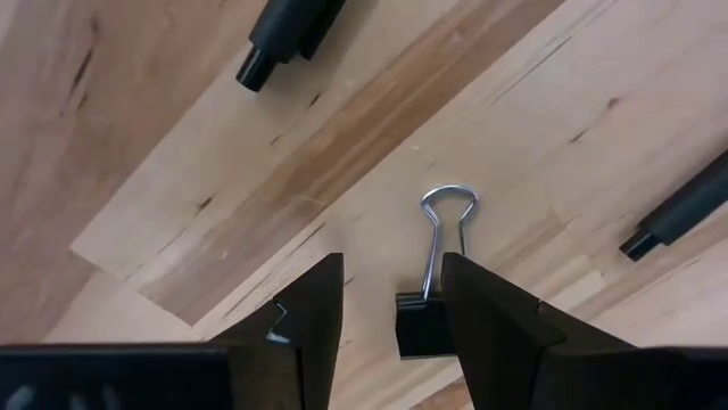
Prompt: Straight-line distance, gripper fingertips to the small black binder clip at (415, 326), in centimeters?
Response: ~2.1 centimeters

